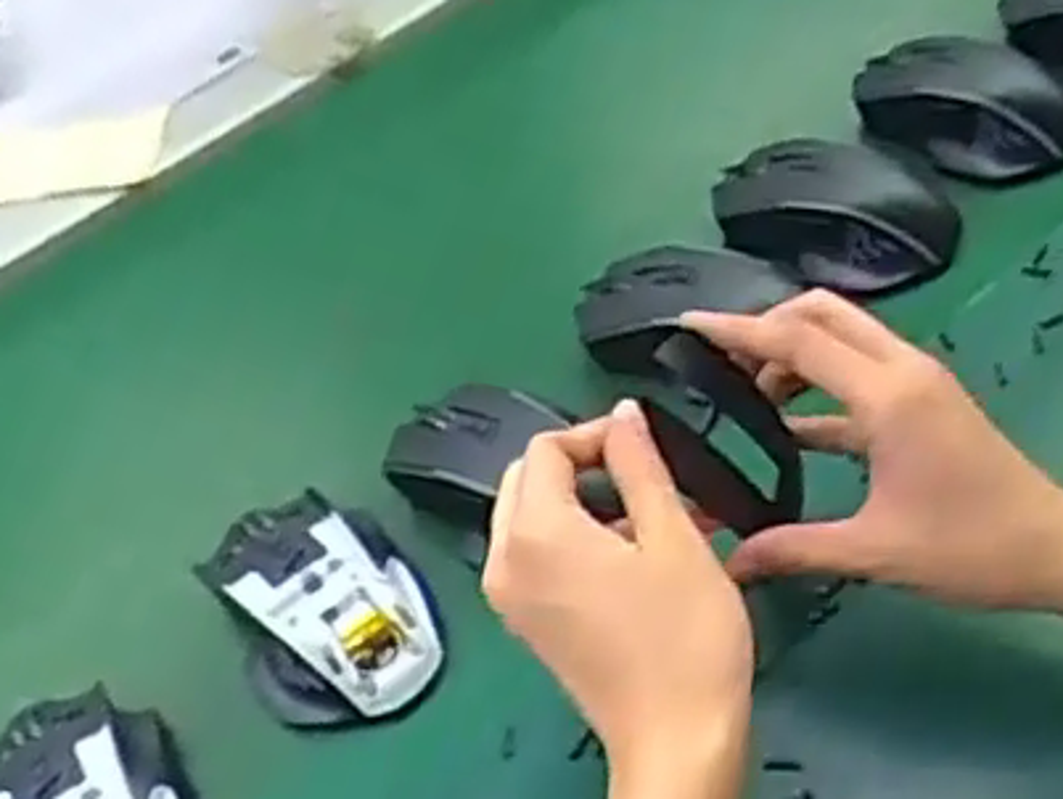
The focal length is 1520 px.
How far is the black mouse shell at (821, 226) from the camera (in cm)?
71.9
